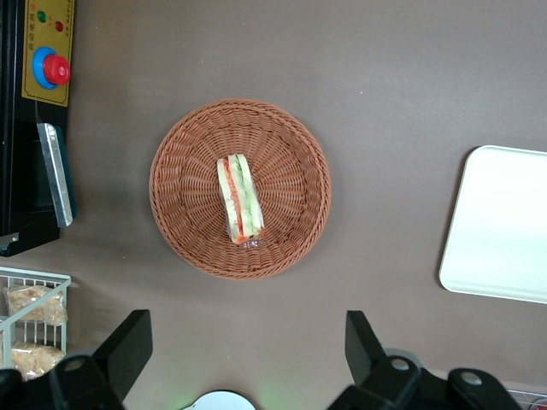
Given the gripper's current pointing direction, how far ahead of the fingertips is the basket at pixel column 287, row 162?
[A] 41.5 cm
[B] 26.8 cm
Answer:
[A]
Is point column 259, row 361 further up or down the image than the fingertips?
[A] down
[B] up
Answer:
[A]
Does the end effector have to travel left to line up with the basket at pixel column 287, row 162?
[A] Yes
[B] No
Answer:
[B]
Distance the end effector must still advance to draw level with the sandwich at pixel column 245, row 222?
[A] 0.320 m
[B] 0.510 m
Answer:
[A]
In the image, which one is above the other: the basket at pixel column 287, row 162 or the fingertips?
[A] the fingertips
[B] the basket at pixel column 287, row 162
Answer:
[B]
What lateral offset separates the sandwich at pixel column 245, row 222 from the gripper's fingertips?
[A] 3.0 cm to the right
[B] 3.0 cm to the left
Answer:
[B]
